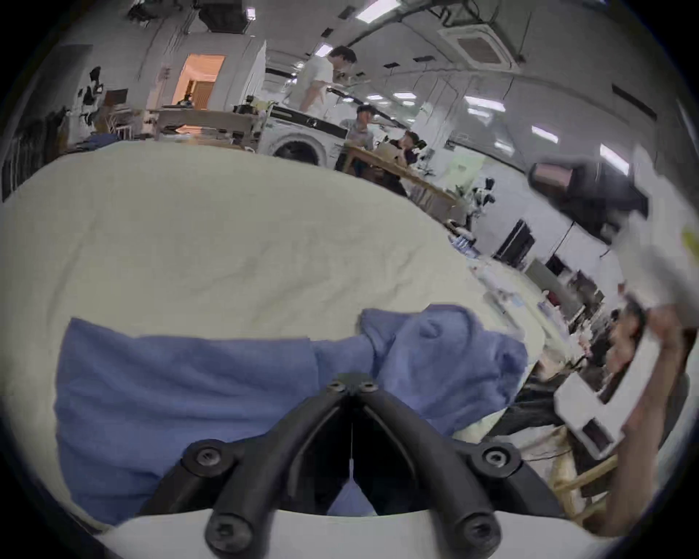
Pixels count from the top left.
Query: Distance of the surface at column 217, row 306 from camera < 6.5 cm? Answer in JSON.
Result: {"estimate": false}
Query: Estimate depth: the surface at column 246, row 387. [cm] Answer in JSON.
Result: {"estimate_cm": 12.3}
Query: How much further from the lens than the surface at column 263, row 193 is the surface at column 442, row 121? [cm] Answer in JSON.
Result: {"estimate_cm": 459.6}
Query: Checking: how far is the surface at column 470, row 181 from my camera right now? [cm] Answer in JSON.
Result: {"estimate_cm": 392.7}
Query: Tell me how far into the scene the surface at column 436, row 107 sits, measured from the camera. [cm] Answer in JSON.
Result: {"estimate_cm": 466.9}
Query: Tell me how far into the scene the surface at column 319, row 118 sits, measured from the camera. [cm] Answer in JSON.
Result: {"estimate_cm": 112.6}
